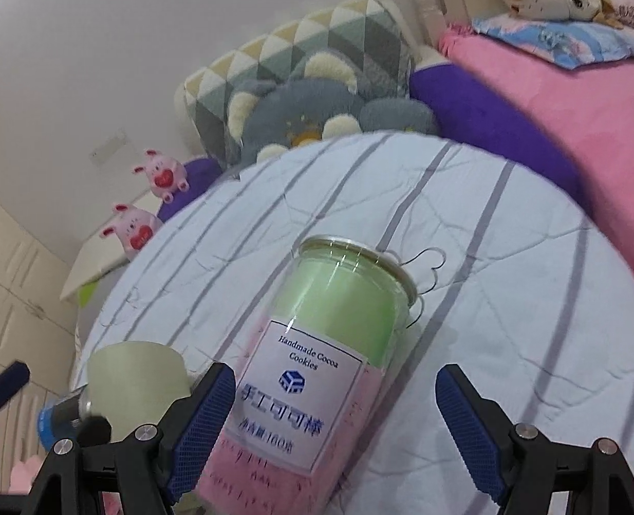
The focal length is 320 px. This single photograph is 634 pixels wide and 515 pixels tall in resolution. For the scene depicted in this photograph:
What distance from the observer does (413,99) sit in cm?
70.1

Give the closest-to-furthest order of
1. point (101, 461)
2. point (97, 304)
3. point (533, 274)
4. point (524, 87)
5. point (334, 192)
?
1. point (101, 461)
2. point (533, 274)
3. point (334, 192)
4. point (524, 87)
5. point (97, 304)

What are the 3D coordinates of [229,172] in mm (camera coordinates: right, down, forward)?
(-233, -229, 805)

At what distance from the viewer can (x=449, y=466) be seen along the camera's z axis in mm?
115

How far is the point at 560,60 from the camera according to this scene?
1.533 feet

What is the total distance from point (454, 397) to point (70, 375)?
2058mm

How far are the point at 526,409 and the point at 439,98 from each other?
661 mm

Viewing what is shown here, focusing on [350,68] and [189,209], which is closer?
[189,209]

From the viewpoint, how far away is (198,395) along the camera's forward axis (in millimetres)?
88

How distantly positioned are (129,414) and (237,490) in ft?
0.30

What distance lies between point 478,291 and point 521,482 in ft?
0.42

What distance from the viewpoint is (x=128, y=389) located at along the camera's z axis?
0.15 m

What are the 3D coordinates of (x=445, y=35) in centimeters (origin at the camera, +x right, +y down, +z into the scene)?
(38.9, -71.8, 76.5)

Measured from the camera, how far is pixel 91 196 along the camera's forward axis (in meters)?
1.24

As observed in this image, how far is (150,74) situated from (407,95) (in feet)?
2.83

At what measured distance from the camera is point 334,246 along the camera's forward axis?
0.14m

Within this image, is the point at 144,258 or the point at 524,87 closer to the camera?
the point at 144,258

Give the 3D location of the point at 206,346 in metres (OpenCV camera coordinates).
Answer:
(-0.087, 0.068, 0.230)

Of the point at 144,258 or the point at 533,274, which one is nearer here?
the point at 533,274

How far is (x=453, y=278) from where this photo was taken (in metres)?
0.17

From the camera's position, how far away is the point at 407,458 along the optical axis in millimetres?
126

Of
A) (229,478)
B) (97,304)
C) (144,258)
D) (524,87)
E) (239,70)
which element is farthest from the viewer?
(97,304)

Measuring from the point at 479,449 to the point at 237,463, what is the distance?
0.09m
